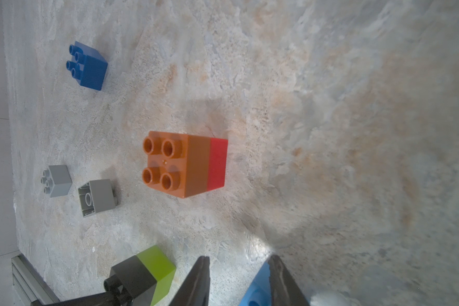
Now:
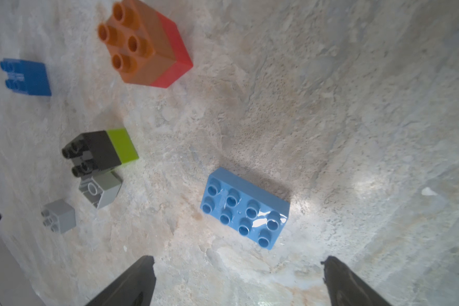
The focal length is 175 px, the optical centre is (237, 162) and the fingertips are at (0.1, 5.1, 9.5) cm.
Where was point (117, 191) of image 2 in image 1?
[110, 208]
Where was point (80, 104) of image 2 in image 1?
[118, 118]
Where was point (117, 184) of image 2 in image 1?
[112, 206]
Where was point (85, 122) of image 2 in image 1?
[114, 135]
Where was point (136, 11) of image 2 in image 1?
[186, 147]
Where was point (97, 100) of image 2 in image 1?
[133, 130]
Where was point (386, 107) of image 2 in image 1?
out of view
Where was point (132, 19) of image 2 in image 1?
[181, 152]
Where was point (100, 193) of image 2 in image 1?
[93, 209]
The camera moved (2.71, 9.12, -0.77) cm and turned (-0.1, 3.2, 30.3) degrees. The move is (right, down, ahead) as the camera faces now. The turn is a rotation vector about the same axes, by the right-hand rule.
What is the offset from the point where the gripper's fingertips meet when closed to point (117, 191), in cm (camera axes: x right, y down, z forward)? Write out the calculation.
Same point in image 1: (110, 208)
Lens distortion: small
With the camera's turn undone = (110, 208) rotated by (0.1, -3.2, -30.3) degrees = (138, 272)
Shift in y = 272 − 191 = 81 px
Pixels from centre = 272 − 162 = 110 px
Depth = (focal length × move down − pixels from centre × move ahead) ÷ shift = (175 × 9.12 − 110 × (-0.77)) ÷ 81 = (1596 − (-84.7)) ÷ 81 = 1680.7 ÷ 81 = 20.7 cm
Right of the camera ≈ -14.2 cm
Down from the camera ≈ 3.2 cm
Offset = (right, down, depth) − fingertips = (-14.2, 3.2, 20.7) − (0.1, 5.1, 9.5) = (-14.3, -1.9, 11.2) cm
Would closing now pinch that exact spot? no
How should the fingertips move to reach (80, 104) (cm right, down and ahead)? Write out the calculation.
Same point in image 1: (118, 118)
Lens distortion: small
With the camera's turn undone = (118, 118) rotated by (0.1, -3.2, -30.3) degrees = (97, 187)
Shift in y = 187 − 104 = 83 px
Pixels from centre = 187 − 162 = 25 px
Depth = (focal length × move down − pixels from centre × move ahead) ÷ shift = (175 × 9.12 − 25 × (-0.77)) ÷ 83 = (1596 − (-19.25)) ÷ 83 = 1615.25 ÷ 83 = 19.5 cm
Right of the camera ≈ -17.5 cm
Down from the camera ≈ -6.1 cm
Offset = (right, down, depth) − fingertips = (-17.5, -6.1, 19.5) − (0.1, 5.1, 9.5) = (-17.6, -11.2, 10.0) cm
Would closing now pinch that exact spot? no
